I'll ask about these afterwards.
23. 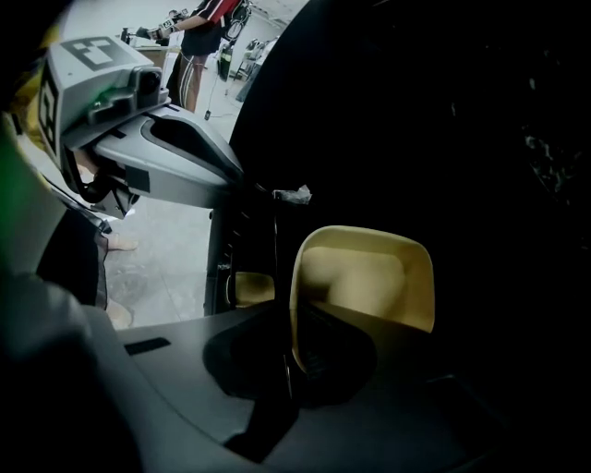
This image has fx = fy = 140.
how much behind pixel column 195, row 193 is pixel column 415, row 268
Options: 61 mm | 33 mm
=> 61 mm
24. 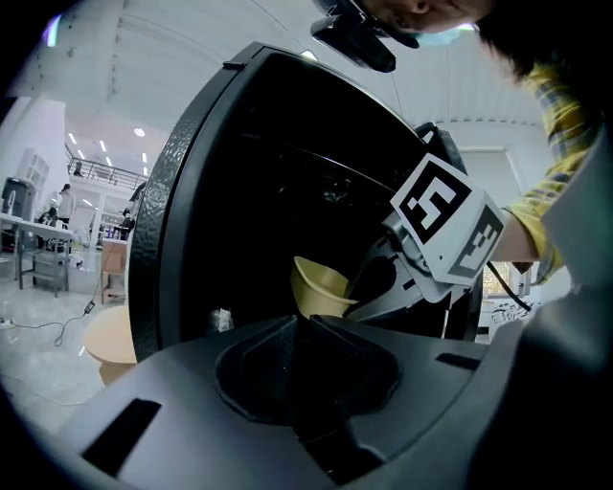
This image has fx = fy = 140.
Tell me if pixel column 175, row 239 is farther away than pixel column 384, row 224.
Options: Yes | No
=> No
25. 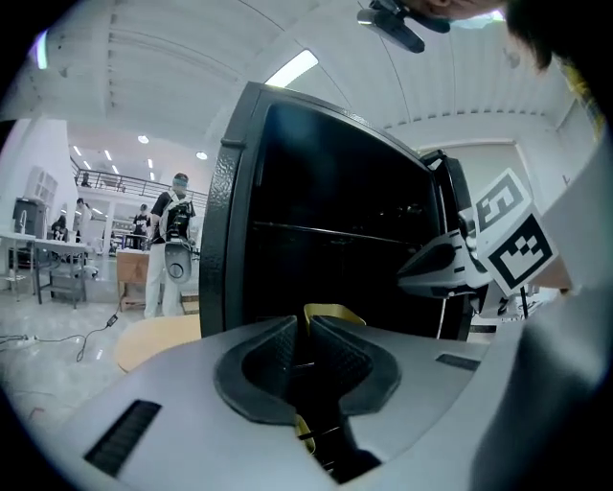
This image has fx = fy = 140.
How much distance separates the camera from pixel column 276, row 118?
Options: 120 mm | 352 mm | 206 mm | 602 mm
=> 120 mm
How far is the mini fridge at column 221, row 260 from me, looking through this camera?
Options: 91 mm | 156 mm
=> 91 mm
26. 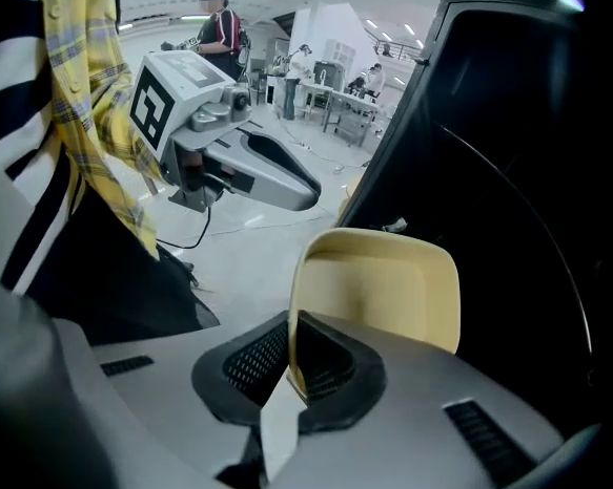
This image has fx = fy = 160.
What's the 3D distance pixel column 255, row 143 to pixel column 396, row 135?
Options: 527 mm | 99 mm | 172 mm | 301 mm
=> 172 mm
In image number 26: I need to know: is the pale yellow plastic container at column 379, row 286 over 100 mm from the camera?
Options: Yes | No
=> Yes
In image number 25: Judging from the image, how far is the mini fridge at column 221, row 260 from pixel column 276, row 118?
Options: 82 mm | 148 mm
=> 148 mm
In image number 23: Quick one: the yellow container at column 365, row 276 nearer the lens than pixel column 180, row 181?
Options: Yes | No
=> No
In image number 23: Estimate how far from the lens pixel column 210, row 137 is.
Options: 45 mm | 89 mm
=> 89 mm
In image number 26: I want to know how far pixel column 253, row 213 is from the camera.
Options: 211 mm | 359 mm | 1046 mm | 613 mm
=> 1046 mm
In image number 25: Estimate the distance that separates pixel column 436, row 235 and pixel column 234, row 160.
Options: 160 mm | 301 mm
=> 301 mm
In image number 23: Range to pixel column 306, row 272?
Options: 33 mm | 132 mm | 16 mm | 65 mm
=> 132 mm
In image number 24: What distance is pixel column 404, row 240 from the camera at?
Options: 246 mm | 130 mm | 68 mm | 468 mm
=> 130 mm
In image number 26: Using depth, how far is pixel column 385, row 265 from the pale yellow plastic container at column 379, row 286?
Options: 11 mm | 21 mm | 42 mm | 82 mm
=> 21 mm
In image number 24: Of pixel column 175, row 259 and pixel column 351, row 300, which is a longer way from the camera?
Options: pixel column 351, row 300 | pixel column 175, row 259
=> pixel column 351, row 300
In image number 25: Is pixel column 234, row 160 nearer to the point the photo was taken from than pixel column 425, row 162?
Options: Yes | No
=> Yes
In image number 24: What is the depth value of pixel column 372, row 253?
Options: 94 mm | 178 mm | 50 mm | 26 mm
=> 178 mm
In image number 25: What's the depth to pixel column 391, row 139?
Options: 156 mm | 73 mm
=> 156 mm
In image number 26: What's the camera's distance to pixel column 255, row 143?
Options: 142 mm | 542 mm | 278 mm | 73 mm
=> 142 mm
